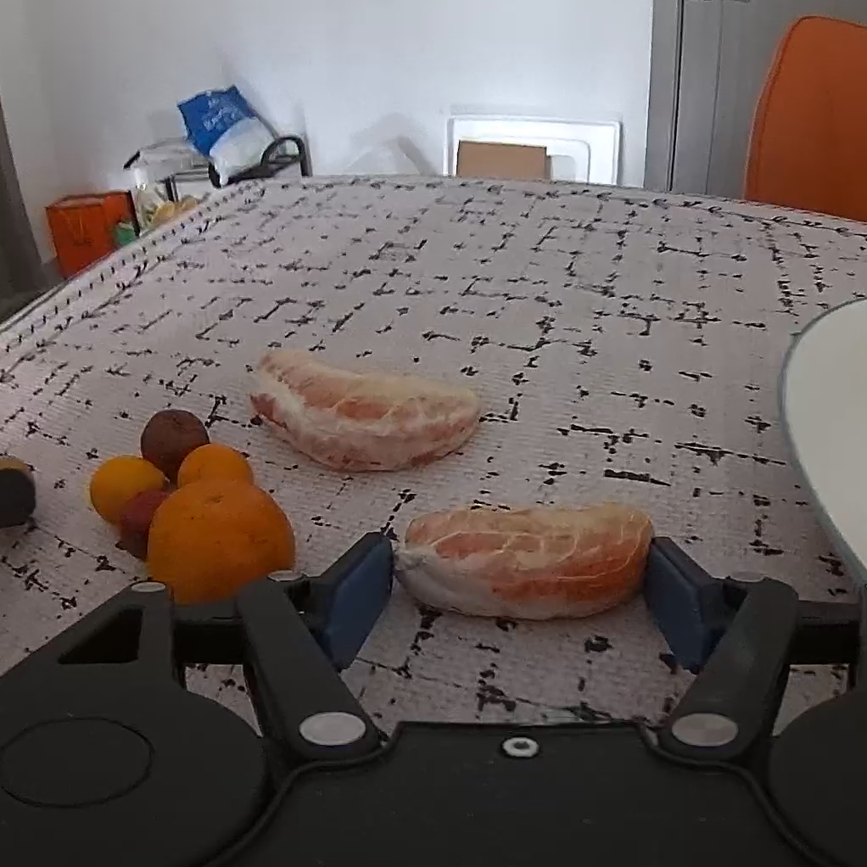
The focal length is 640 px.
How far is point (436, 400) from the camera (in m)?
0.20
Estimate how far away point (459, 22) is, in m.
1.43
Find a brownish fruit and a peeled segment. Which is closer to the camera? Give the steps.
Brownish fruit: at (137, 518), depth ≈ 15.4 cm
Peeled segment: at (542, 561), depth ≈ 12.8 cm
Depths: 12.8 < 15.4
Closer to the camera: peeled segment
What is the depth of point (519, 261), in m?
0.32
